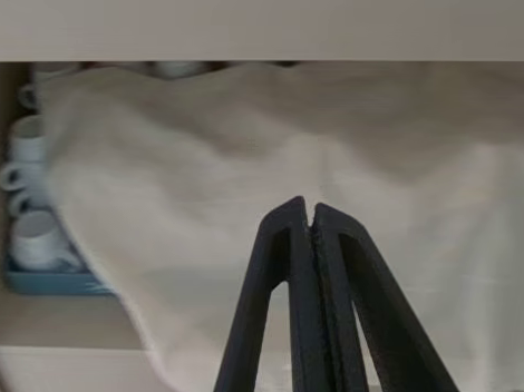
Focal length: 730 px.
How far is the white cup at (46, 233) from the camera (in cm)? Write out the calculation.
Actual size: about 7.4 cm
Endpoints: (46, 212), (46, 271)
Size in the image = 271 - 212 = 59 px
Depth = focal length * actual size / size in the image = 730 * 7.4 / 59 = 91.6 cm
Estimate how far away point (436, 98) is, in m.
0.833
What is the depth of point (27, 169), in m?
0.892
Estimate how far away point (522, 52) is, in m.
0.551
